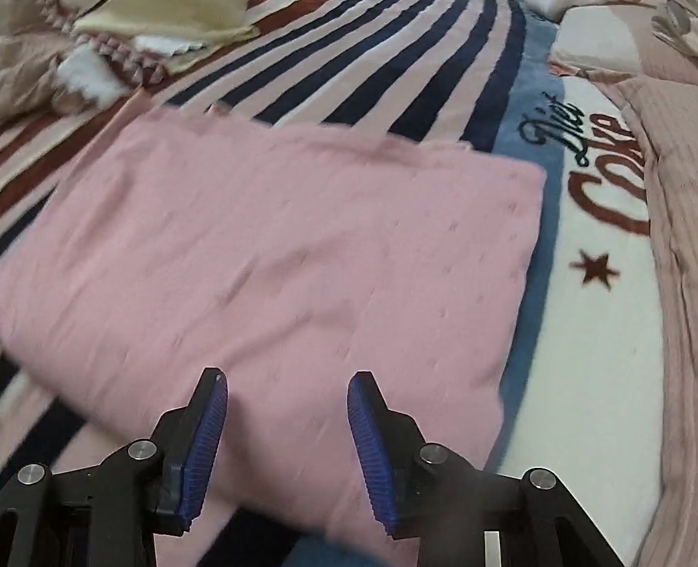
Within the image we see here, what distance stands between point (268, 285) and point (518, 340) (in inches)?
5.71

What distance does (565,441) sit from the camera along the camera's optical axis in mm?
164

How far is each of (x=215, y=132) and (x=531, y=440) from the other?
336 mm

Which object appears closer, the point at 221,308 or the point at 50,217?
the point at 221,308

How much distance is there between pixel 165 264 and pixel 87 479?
162 mm

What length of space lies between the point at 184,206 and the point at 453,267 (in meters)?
0.180

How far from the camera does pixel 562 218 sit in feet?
0.850

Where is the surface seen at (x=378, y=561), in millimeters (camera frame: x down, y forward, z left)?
(121, 134, -19)

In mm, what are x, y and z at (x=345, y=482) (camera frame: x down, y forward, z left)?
(81, 140, -1)

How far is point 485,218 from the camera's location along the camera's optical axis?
239 millimetres

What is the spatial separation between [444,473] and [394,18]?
28.69 inches

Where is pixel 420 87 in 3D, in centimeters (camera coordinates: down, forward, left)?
(-22.2, 38.8, -8.9)

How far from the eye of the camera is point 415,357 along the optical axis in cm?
17.9

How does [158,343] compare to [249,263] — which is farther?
[249,263]

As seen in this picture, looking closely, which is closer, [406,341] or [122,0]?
[406,341]

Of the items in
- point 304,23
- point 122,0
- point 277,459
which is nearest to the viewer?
point 277,459

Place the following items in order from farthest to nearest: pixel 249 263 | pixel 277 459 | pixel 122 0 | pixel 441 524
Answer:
pixel 122 0 → pixel 249 263 → pixel 277 459 → pixel 441 524

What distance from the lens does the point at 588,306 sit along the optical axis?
0.212 m

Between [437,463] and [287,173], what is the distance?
0.783 ft

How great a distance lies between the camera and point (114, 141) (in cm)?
28.2

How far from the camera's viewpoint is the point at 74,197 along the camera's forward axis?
238mm

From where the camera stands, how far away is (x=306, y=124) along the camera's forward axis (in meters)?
0.334

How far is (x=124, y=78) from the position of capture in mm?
415
